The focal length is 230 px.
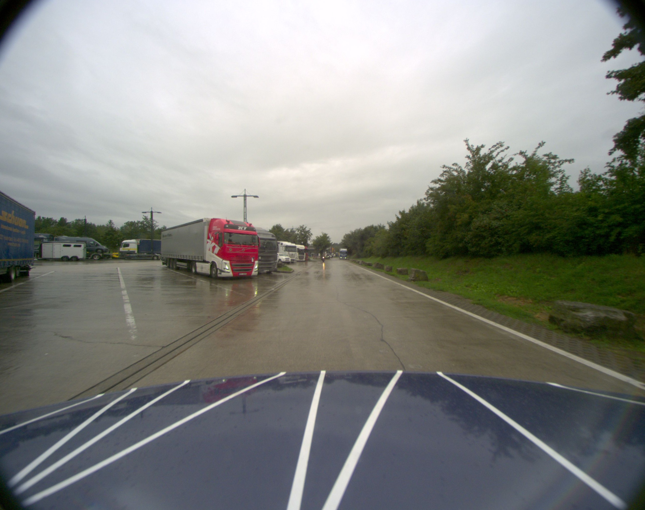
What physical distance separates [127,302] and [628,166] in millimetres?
17948

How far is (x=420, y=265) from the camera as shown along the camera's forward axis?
752 inches

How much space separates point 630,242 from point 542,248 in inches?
104

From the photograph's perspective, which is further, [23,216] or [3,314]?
[23,216]

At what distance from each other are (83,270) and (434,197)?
92.1 ft

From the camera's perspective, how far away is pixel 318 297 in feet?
28.9

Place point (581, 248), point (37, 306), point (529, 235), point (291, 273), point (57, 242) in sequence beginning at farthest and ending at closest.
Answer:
point (57, 242) → point (291, 273) → point (529, 235) → point (581, 248) → point (37, 306)

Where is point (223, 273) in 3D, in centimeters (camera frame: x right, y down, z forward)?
(-589, 94, 1333)

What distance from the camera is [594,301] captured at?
6.00m

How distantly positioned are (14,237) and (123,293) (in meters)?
6.70

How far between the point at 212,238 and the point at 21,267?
902 centimetres

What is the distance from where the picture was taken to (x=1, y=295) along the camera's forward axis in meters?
8.45

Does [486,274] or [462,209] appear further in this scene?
[462,209]

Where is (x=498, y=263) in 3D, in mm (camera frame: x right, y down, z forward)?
(8639, 292, 11171)

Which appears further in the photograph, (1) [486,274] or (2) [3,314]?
(1) [486,274]

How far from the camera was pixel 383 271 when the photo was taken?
2074cm

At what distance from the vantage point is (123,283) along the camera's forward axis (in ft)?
40.1

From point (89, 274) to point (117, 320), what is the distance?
1553 cm

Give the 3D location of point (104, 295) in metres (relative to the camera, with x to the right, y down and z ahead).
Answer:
(-8.74, 1.50, 9.02)

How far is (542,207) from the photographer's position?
9.48 meters

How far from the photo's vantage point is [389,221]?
29.4 m

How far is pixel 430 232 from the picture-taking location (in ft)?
64.1

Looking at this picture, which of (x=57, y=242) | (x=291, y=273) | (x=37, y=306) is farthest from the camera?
(x=57, y=242)
